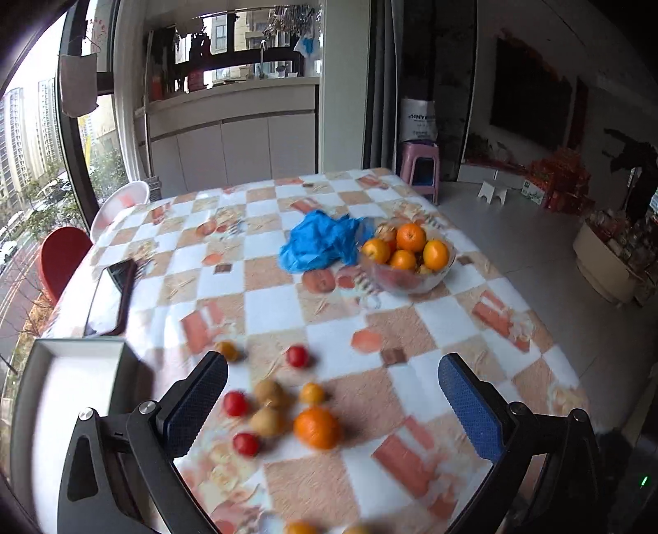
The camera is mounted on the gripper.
Relative to the camera, the spot at pixel (293, 218) sits at a depth of 43.8cm.
Seen from the camera, the spot at pixel (208, 240) lies at a depth of 38.3cm.
Relative to the camera, the spot at pixel (392, 488) sits at a depth of 14.4cm.
The camera's distance to the spot at pixel (168, 402) comes out to 6.5cm.
The real-world distance between the spot at pixel (167, 225) and the spot at pixel (168, 402) is approximately 48.3cm.
The spot at pixel (476, 331) appears at a camera distance of 25.8cm.
From the viewpoint of this photo, the spot at pixel (167, 225) is 42.8cm away.
The real-world distance between the spot at pixel (392, 488) and the spot at pixel (476, 331) is approximately 19.7cm.
